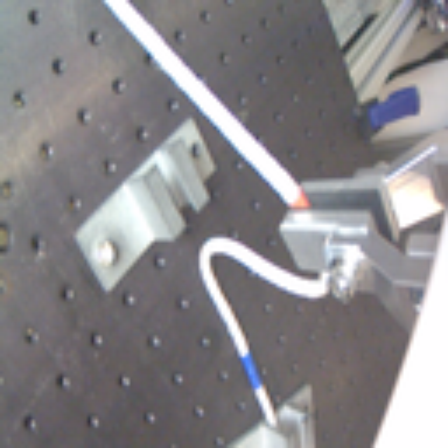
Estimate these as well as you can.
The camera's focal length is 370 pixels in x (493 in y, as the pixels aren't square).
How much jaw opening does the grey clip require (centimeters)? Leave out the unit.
3.8

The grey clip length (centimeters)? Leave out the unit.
8.9

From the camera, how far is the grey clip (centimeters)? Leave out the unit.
19.5

